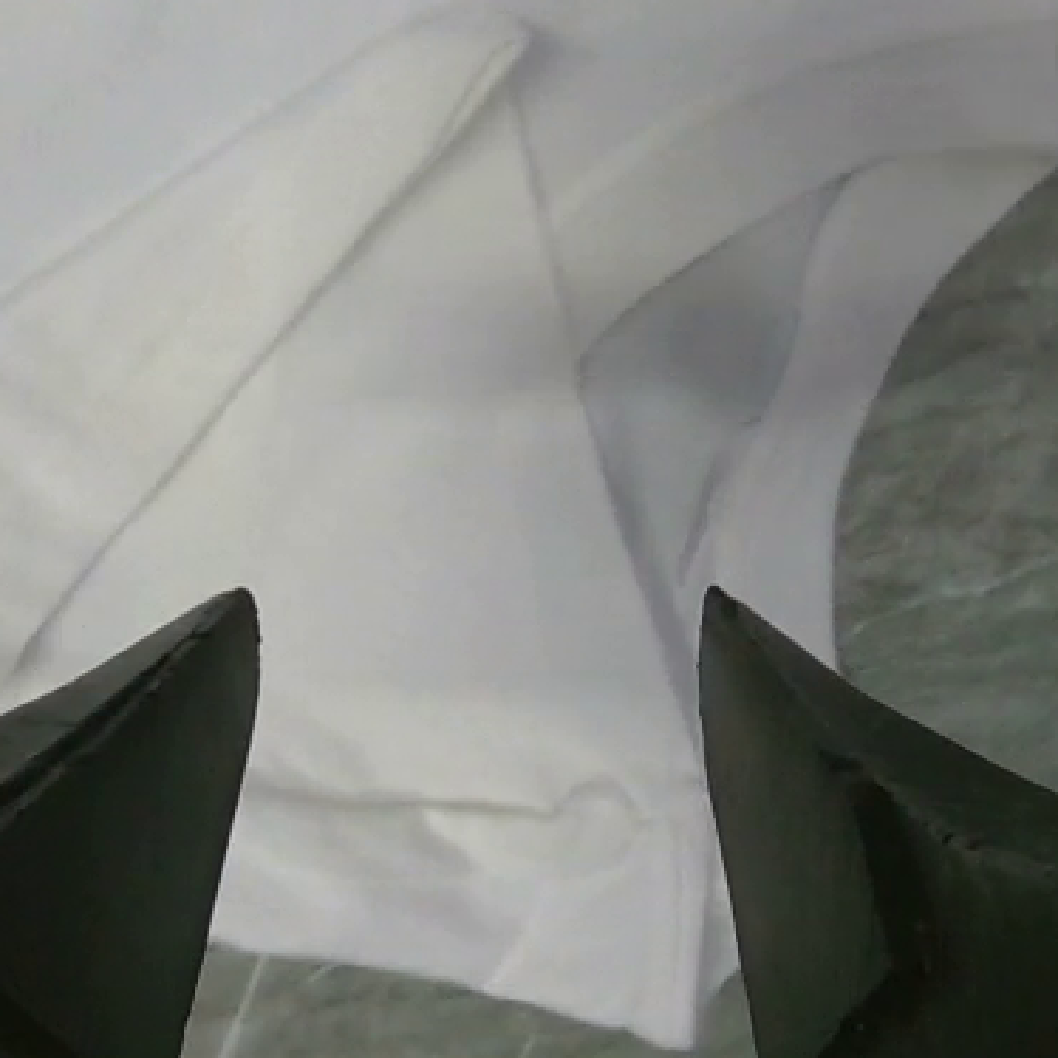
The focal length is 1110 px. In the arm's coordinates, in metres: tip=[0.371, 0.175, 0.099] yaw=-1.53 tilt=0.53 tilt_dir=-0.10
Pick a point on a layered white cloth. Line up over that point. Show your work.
Layered white cloth: pixel (504, 179)
Where the gripper would land: (456, 428)
Error right in the picture ≈ 0.010 m
Error up in the picture ≈ 0.050 m
Picture right, in the arm's axes = (cos(yaw), sin(yaw)) = (cos(-1.53), sin(-1.53)) = (0.041, -0.999)
Picture up, in the arm's axes = (-sin(yaw), cos(yaw)) = (0.999, 0.041)
Move = error right × picture right + error up × picture up = 0.010 × (0.041, -0.999) + 0.050 × (0.999, 0.041) = (0.050, -0.008) m
Goal = tip + move = (0.371, 0.175) + (0.050, -0.008) = (0.421, 0.167) m
Length of the move = √(0.050² + (-0.008)²) = 0.051 m
Already lined up (within 0.02 m)? 0.051 ≥ 0.02, so no
